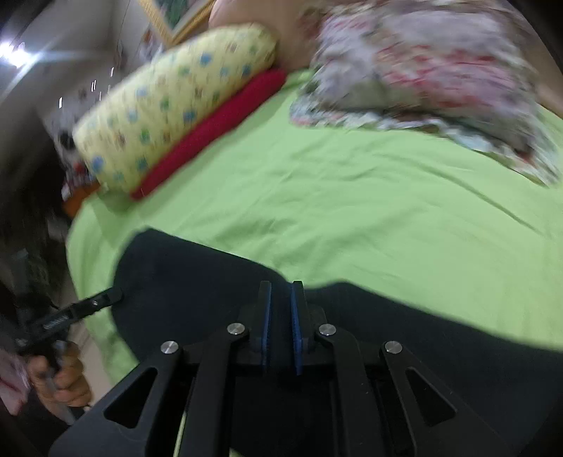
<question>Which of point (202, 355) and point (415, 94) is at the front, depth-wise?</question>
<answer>Point (202, 355)</answer>
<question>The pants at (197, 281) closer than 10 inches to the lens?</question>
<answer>Yes</answer>
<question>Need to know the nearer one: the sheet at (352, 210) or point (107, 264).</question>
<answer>The sheet at (352, 210)</answer>
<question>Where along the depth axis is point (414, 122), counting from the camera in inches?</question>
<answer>~8.9 inches</answer>
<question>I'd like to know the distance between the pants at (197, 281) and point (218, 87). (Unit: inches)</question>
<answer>~15.8 inches</answer>
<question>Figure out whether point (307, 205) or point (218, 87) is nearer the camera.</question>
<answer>Point (307, 205)</answer>
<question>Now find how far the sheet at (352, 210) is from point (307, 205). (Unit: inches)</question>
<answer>~1.9 inches</answer>
